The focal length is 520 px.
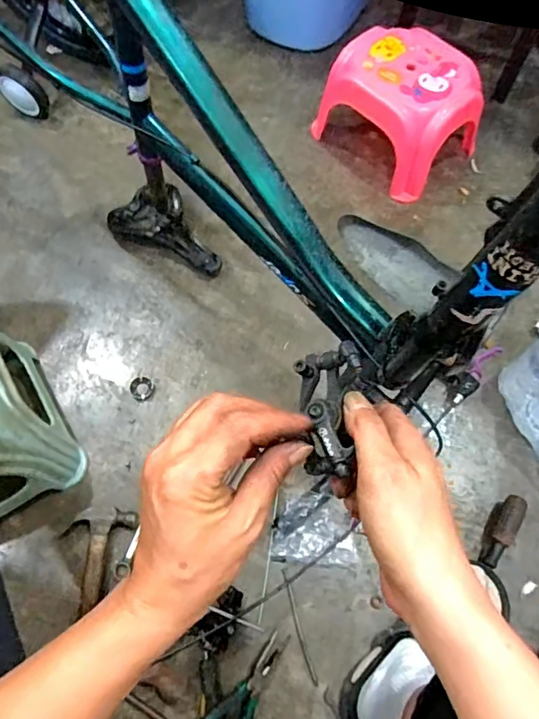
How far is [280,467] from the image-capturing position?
32.5cm

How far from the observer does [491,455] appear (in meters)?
0.855

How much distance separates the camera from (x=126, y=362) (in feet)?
2.985

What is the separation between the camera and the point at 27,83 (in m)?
1.069

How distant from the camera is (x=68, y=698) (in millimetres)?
278

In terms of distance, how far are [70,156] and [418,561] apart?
3.608 ft

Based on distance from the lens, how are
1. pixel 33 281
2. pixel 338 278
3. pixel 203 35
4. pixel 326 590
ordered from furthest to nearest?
1. pixel 203 35
2. pixel 33 281
3. pixel 326 590
4. pixel 338 278

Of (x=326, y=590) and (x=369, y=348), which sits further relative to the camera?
(x=326, y=590)

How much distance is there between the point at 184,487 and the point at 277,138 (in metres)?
1.003

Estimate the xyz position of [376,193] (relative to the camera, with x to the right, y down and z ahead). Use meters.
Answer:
(0.219, -0.339, 1.064)

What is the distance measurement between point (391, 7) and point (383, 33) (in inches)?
13.67

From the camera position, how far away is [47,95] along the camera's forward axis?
1122 millimetres

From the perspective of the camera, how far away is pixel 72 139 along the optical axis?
1.121 metres

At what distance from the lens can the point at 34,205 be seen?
1.059 metres

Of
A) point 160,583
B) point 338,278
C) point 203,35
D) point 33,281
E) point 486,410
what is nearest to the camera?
point 160,583

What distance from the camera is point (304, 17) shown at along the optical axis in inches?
45.82

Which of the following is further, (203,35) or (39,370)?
(203,35)

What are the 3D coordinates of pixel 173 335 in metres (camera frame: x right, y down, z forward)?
(-0.172, -0.043, 0.938)

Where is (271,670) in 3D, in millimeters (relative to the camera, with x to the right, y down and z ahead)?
(3, 431, 724)

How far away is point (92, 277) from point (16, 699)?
2.634 feet

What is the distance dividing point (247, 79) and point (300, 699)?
3.942 ft

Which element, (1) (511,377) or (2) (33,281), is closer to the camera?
(1) (511,377)

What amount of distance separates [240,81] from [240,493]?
3.693ft
